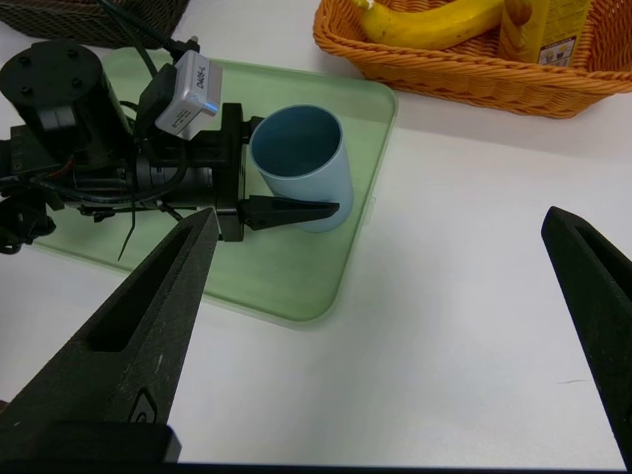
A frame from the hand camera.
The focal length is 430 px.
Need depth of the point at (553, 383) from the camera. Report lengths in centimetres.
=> approximately 32.2 centimetres
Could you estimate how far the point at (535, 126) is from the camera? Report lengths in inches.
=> approximately 16.1 inches
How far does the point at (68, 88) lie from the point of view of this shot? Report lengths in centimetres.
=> approximately 26.8 centimetres
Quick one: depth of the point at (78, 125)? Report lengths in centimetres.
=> approximately 27.7 centimetres
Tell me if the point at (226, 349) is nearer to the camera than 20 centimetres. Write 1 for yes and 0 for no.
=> 0
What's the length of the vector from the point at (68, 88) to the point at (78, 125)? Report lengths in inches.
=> approximately 0.9 inches
